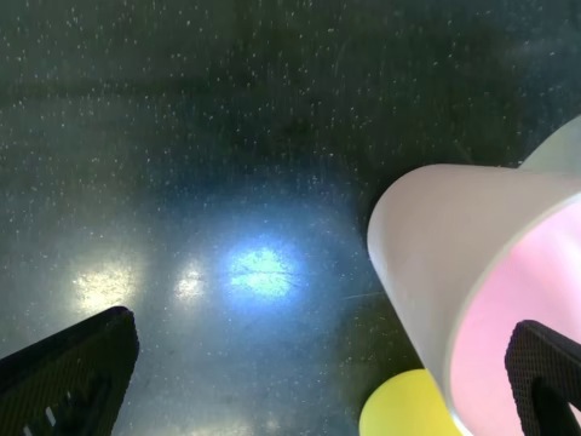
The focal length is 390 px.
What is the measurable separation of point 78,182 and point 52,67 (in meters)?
0.038

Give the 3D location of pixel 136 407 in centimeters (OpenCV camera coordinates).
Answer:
(-6.6, 8.2, 16.9)

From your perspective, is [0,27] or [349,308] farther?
[349,308]

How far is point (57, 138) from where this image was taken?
0.445 feet

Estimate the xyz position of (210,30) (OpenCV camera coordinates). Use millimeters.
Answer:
(-28, -65, 138)

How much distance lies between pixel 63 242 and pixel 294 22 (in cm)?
11.7

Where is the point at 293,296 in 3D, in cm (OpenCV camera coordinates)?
(0.2, 3.4, 17.1)

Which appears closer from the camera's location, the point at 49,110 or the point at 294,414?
the point at 49,110

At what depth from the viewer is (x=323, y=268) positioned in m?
0.171

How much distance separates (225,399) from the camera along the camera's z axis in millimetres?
177

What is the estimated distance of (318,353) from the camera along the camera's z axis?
0.179 metres

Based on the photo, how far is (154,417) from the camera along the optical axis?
0.172 meters

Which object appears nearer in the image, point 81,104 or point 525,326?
point 525,326

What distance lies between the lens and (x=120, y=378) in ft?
0.308

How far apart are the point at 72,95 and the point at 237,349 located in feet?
0.385

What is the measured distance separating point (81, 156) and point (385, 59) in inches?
4.68

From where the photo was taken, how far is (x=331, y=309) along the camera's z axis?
176 mm

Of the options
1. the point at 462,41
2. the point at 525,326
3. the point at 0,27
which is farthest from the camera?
the point at 462,41

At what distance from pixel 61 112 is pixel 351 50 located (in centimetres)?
10.6

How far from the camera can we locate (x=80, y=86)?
0.439 feet

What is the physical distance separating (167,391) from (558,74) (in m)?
0.224

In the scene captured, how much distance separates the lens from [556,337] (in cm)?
8.1

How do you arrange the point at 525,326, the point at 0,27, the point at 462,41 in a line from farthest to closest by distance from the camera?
the point at 462,41, the point at 0,27, the point at 525,326
